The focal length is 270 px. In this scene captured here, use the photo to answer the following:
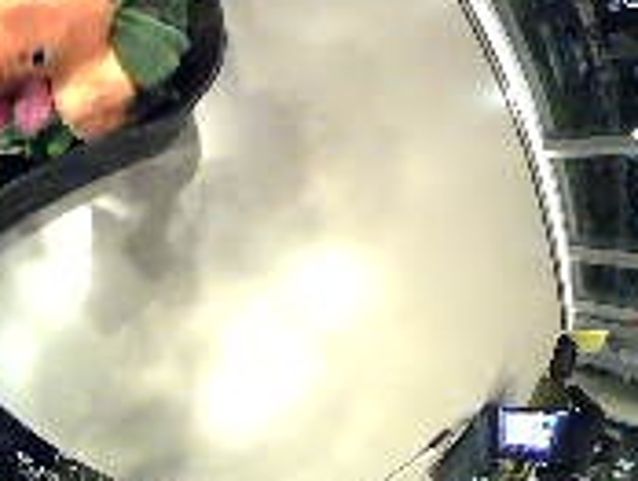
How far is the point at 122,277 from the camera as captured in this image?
23.0 centimetres

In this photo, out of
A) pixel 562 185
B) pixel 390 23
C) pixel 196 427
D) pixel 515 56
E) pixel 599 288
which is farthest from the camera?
pixel 599 288

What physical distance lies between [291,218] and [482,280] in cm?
44.6

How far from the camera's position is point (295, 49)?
0.277 metres

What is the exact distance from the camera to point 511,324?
24.80 inches

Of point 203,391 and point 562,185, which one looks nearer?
point 203,391

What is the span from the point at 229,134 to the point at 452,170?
0.363 meters

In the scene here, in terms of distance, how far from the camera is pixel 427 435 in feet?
1.619

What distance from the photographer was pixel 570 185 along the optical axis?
1.758m

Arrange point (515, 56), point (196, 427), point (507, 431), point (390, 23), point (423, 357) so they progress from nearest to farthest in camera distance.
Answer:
1. point (196, 427)
2. point (390, 23)
3. point (423, 357)
4. point (507, 431)
5. point (515, 56)

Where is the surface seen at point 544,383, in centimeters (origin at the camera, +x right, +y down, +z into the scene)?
(126.3, 86.0, 113.9)

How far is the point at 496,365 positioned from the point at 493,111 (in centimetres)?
65.6

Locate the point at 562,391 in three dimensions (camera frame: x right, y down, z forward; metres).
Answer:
(1.289, 0.858, 1.009)

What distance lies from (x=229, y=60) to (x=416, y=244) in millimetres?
349

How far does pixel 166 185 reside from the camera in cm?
24.1

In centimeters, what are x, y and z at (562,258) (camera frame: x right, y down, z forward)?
(221.3, 19.7, 190.4)

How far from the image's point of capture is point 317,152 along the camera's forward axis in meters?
0.309

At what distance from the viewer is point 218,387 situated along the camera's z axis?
0.281 metres

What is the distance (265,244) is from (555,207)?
7.876 feet

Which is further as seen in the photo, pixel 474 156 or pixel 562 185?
pixel 562 185

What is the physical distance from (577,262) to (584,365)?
2.278 meters

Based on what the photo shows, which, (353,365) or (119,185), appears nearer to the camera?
(119,185)

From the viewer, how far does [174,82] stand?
0.602ft
